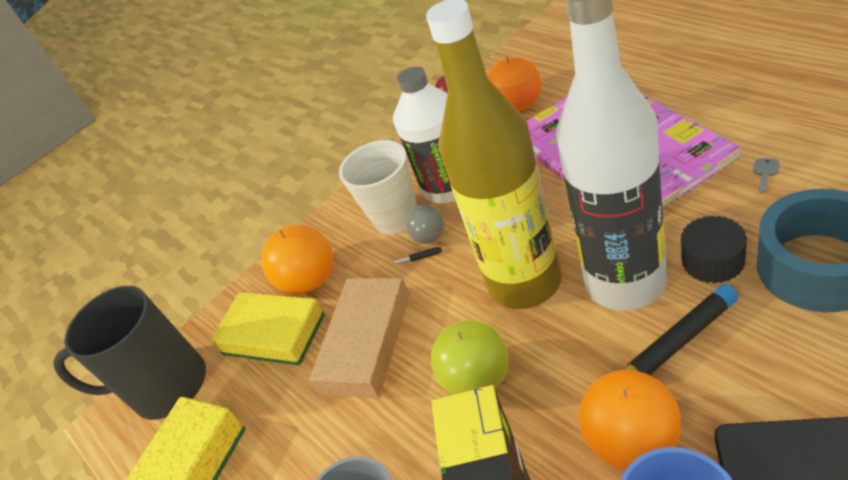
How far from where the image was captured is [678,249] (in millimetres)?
670

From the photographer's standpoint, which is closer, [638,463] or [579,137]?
[638,463]

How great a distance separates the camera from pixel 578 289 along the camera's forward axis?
0.67 metres

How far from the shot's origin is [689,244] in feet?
2.07

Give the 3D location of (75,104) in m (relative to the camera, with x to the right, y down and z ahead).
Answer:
(-1.359, -0.529, 2.710)

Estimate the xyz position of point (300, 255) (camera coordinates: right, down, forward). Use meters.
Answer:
(-0.129, 0.016, 0.727)

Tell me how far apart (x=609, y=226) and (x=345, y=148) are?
1.67 meters

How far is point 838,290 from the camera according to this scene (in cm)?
56.0

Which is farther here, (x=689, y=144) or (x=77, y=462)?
(x=77, y=462)

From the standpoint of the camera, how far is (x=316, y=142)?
222.7cm

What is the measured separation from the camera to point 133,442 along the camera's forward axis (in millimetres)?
699

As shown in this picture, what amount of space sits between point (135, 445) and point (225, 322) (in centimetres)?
14.8

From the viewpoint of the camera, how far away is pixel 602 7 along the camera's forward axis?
45.3 centimetres

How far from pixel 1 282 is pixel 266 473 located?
196.5 centimetres

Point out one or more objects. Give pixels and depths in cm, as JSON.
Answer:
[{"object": "key", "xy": [765, 170], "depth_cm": 70.3}, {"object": "marker", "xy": [684, 330], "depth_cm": 58.8}]

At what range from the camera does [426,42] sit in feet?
8.08

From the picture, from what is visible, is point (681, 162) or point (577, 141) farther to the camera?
point (681, 162)

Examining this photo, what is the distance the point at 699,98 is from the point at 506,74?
0.745 ft
